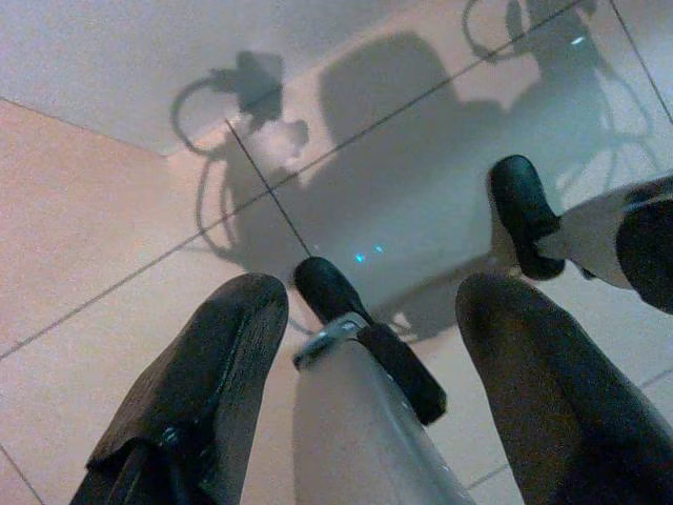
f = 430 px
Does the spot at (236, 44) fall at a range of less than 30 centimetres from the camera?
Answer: No
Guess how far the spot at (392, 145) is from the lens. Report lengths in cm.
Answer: Approximately 61.7 centimetres
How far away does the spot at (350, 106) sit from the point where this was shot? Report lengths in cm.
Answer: Approximately 60.9 centimetres
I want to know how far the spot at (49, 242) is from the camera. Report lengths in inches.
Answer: Approximately 24.6 inches
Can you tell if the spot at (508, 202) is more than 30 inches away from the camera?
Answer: No
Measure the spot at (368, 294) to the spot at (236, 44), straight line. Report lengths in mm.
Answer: Approximately 378 millimetres
